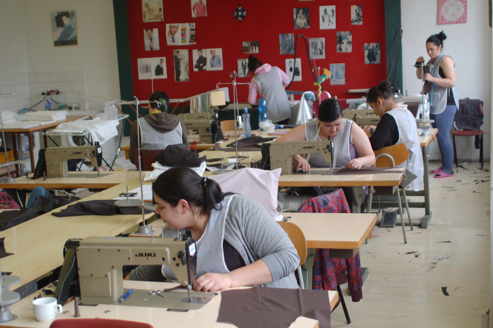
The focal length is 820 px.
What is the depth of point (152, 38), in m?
11.606
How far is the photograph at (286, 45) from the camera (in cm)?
1110.1
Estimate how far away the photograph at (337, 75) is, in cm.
1093.3
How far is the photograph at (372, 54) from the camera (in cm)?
1076.2
